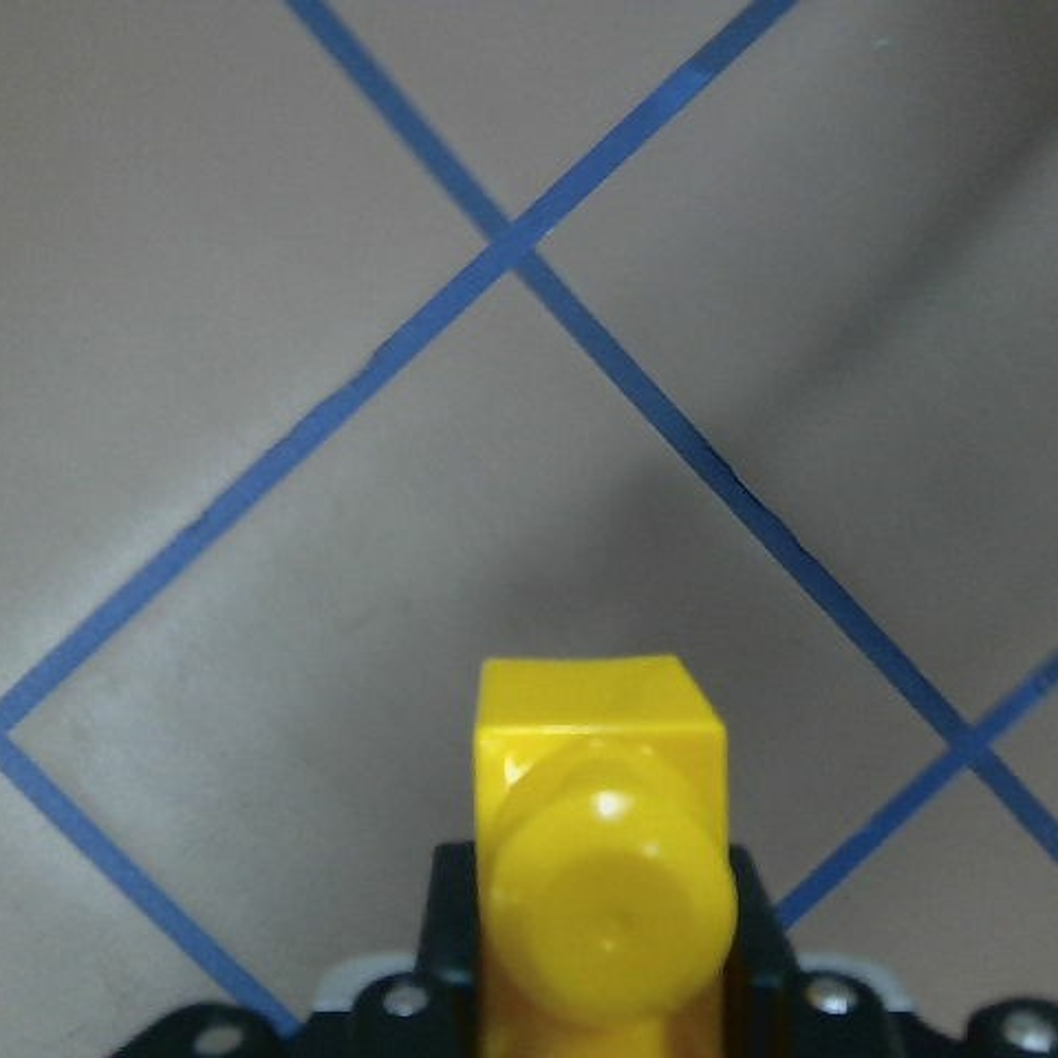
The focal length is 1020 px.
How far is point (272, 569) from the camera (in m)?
0.34
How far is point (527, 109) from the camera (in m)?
0.33
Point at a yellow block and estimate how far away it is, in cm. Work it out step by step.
Pixel: (609, 898)
Edges: (479, 861), (726, 855)
Size in pixels = √((726 - 479)² + (861 - 855)²) = 247 px
Actual size ≈ 3.0 cm
Depth = focal length · actual size / size in pixels = 1020 · 3.0 / 247 = 12.4 cm
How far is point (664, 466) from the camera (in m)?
0.34
